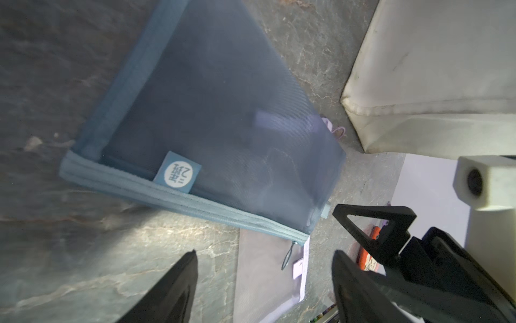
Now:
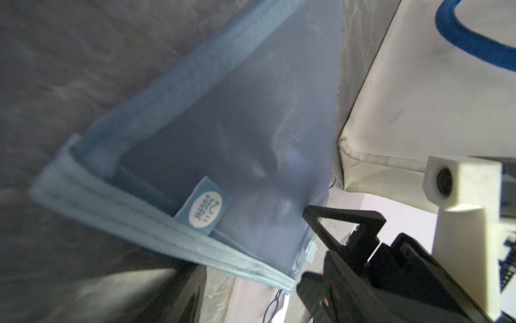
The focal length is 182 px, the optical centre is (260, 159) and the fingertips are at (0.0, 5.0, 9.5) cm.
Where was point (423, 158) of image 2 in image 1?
[430, 99]
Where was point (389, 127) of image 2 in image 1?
[393, 74]
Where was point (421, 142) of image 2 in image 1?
[427, 85]
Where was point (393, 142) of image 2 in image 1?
[398, 89]
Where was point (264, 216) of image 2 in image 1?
[256, 177]
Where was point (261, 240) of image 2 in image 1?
[258, 197]
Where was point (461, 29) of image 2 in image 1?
out of view
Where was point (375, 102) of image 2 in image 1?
[379, 51]
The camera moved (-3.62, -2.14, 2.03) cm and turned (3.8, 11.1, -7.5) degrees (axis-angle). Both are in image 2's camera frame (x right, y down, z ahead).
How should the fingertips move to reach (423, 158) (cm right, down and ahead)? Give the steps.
Match in image 1: (430, 99)
Lens distortion: small
Corrected for the turn = (430, 99) rotated by (-3.8, -11.1, 7.5) degrees = (376, 136)
Parallax in x = 376 - 423 = -47 px
Pixels from centre = 376 - 260 = 116 px
Depth = (focal length * move right - pixels from centre * move ahead) / parallax = (182 * (-3.62) - 116 * 2.03) / (-47) = (-658.84 - 235.48) / (-47) = -894.32 / (-47) = 19.0 cm
Right of the camera = (x - centre x) * depth / focal length = (423 - 260) * 19.0 / 182 = 17.0 cm
Down from the camera = (y - centre y) * depth / focal length = (158 - 159) * 19.0 / 182 = -0.1 cm
From the fingertips = (right, down, depth) - fingertips = (17.0, -0.1, 19.0) - (0.0, 5.0, 9.5) = (17.0, -5.1, 9.5) cm
Between the fingers? no
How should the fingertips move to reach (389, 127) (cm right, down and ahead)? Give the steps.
Match in image 1: (393, 74)
Lens distortion: small
Corrected for the turn = (393, 74) rotated by (-3.8, -11.1, 7.5) degrees = (350, 110)
Parallax in x = 350 - 389 = -39 px
Pixels from centre = 350 - 260 = 90 px
Depth = (focal length * move right - pixels from centre * move ahead) / parallax = (182 * (-3.62) - 90 * 2.03) / (-39) = (-658.84 - 182.7) / (-39) = -841.54 / (-39) = 21.6 cm
Right of the camera ≈ 15.4 cm
Down from the camera ≈ -3.5 cm
From the fingertips = (right, down, depth) - fingertips = (15.4, -3.5, 21.6) - (0.0, 5.0, 9.5) = (15.4, -8.5, 12.1) cm
Between the fingers? no
